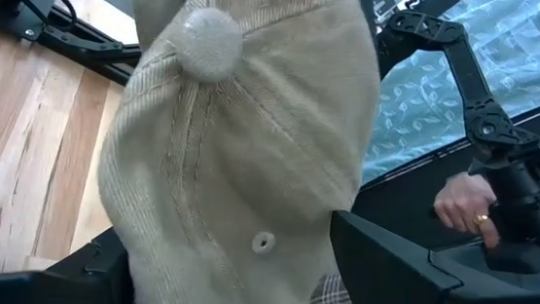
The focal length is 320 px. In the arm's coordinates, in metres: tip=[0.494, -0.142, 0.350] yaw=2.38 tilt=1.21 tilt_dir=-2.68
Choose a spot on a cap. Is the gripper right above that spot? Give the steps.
Cap: at (242, 158)
Spot straight below the gripper: (263, 225)
Offset right in the picture ≈ -0.025 m
Offset up in the picture ≈ 0.005 m
Picture right, in the arm's axes = (cos(yaw), sin(yaw)) = (cos(2.38), sin(2.38)) = (-0.724, 0.690)
Picture up, in the arm's axes = (-sin(yaw), cos(yaw)) = (-0.690, -0.724)
Move = offset right × picture right + offset up × picture up = -0.025 × (-0.724, 0.690) + 0.005 × (-0.690, -0.724) = (0.015, -0.021) m
Goal = tip + move = (0.494, -0.142) + (0.015, -0.021) = (0.509, -0.163) m
Distance to move = √(0.015² + (-0.021)²) = 0.026 m
Lined up (within 0.02 m)? 0.026 ≥ 0.02, so no
